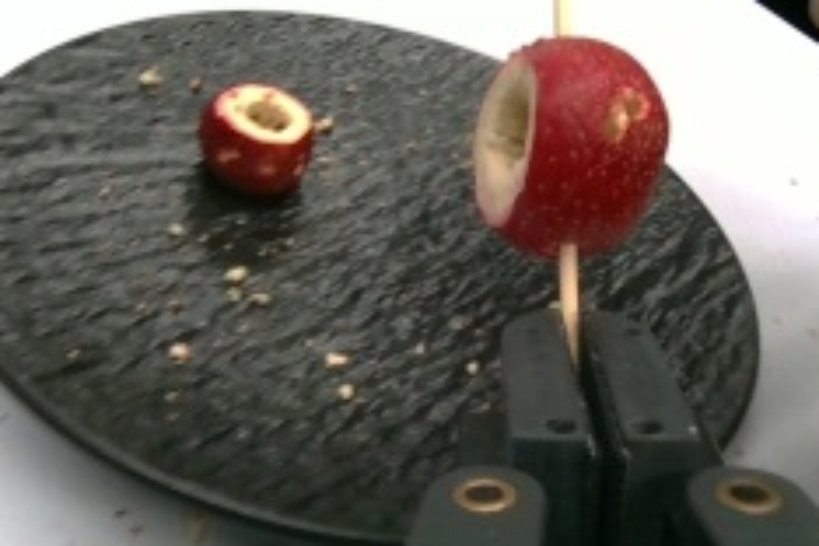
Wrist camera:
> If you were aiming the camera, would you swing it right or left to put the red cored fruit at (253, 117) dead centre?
left
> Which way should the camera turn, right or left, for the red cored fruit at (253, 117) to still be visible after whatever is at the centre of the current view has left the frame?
left
